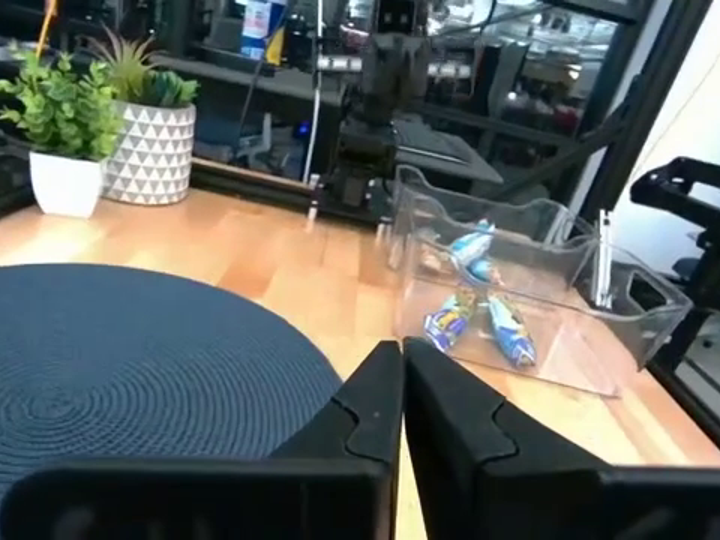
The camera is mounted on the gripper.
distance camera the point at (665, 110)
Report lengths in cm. Maybe 69.0 centimetres.
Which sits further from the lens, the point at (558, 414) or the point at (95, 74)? It would be the point at (95, 74).
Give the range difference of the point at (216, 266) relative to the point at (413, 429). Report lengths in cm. The point at (216, 266) is 42.6 centimetres farther back.
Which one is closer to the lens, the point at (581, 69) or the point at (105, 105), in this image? The point at (105, 105) is in front.
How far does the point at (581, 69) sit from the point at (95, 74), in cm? My estimate is 369.9 centimetres.
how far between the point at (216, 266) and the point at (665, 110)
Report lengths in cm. Close to 64.2 centimetres.
